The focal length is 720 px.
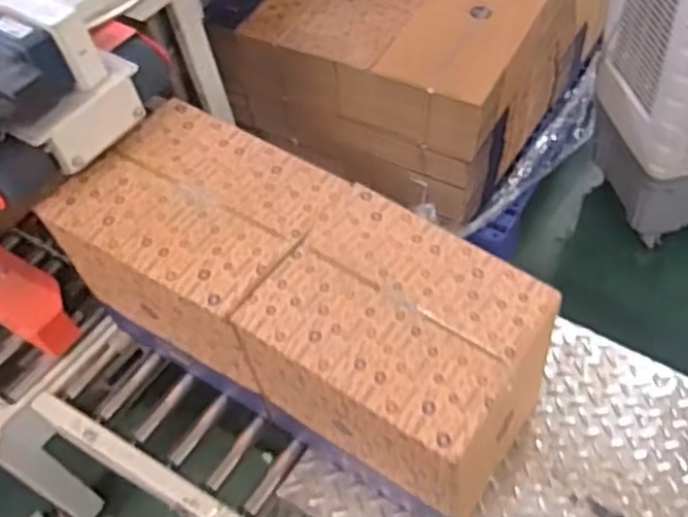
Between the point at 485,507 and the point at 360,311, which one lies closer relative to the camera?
the point at 360,311

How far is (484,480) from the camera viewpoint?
1.11 metres

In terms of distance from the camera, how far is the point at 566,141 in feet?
6.46

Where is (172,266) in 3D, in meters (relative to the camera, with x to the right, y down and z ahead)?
(-0.211, 0.008, 0.998)

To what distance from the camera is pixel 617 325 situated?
1.86 metres

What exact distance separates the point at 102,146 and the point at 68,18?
0.18m

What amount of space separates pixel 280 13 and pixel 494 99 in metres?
0.53

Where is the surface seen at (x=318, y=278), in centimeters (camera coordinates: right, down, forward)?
(-2.5, 2.4, 95.8)

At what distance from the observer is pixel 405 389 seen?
2.805 ft

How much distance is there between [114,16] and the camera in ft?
3.75

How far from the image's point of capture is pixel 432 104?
58.13 inches

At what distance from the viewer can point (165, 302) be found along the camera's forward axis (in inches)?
41.56

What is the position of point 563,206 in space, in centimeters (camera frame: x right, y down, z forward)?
(62.5, -14.8, 194.5)

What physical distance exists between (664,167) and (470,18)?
0.55 meters

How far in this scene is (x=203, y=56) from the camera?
1.53 m

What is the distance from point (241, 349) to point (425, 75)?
0.75 metres

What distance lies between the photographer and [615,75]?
1.61 metres

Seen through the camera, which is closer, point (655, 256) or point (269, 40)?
point (269, 40)

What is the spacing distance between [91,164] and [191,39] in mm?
488

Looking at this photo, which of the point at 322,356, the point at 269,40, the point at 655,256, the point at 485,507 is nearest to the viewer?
the point at 322,356

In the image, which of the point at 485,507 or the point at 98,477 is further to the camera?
the point at 98,477

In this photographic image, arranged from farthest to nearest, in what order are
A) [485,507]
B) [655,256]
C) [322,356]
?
[655,256]
[485,507]
[322,356]

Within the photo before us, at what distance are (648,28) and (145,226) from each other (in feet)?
3.51
